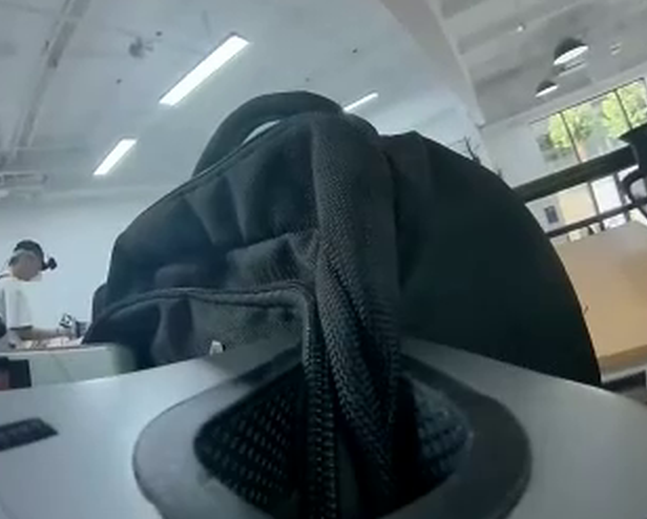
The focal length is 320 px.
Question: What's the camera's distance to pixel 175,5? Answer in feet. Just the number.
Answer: 7.9

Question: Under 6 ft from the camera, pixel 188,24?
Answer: no

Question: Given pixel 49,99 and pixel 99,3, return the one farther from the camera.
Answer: pixel 49,99

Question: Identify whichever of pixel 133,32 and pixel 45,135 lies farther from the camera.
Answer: pixel 45,135

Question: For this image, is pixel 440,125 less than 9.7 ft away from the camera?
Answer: no

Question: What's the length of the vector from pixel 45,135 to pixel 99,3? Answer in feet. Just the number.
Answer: 9.4

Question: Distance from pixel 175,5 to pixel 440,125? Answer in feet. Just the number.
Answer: 17.9

